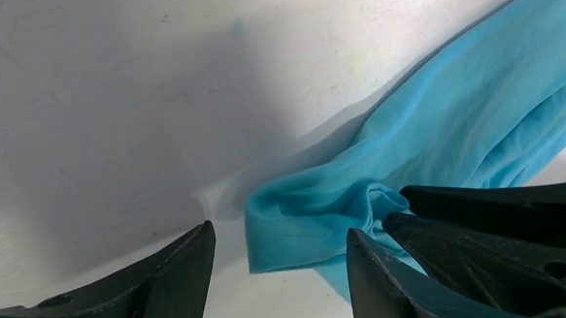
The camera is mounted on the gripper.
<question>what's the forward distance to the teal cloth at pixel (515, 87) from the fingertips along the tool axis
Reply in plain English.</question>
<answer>Along the tool axis, the teal cloth at pixel (515, 87) sits beyond the tool tip by 13.5 centimetres.</answer>
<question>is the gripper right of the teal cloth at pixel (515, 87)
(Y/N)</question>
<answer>N</answer>
